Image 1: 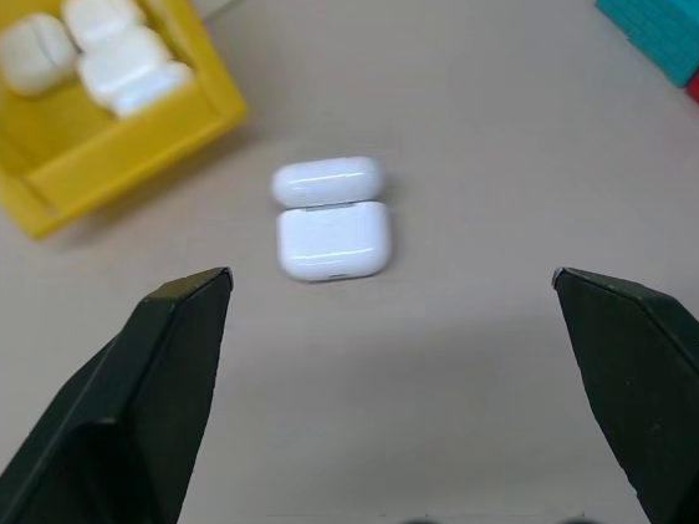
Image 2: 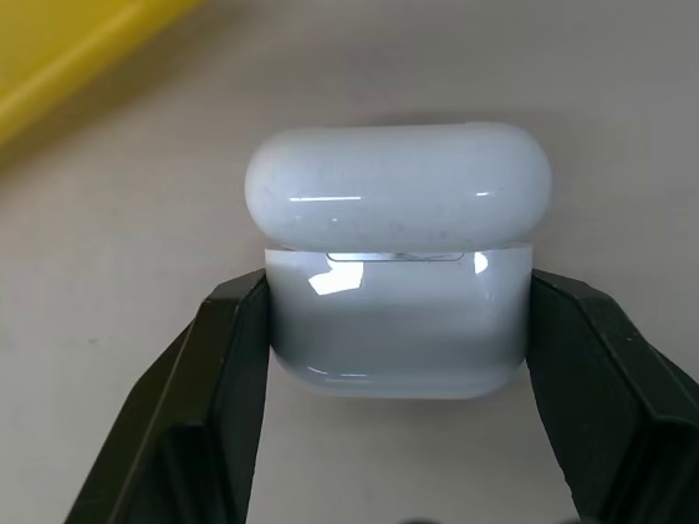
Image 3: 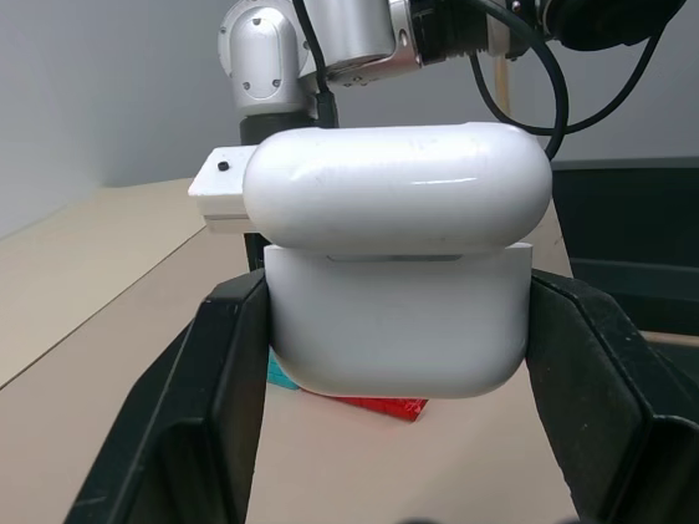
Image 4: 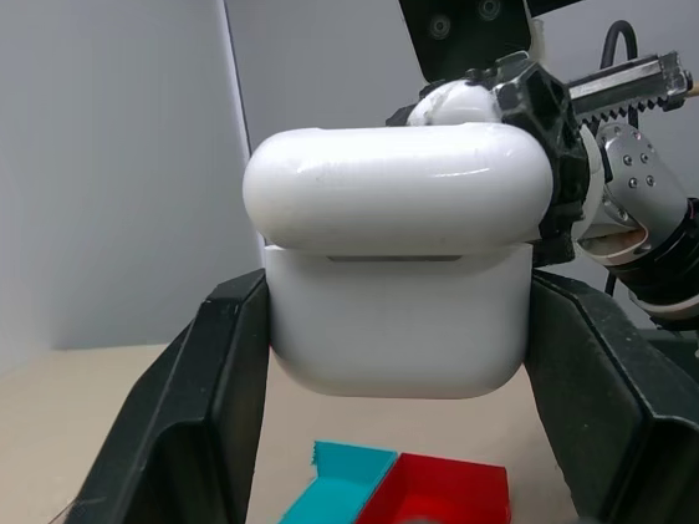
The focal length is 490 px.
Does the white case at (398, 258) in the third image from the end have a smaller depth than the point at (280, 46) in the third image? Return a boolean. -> True
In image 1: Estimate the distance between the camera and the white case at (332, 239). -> Approx. 217 millimeters.
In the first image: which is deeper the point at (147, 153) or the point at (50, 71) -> The point at (50, 71).
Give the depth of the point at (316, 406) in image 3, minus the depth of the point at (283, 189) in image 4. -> 183 millimeters.
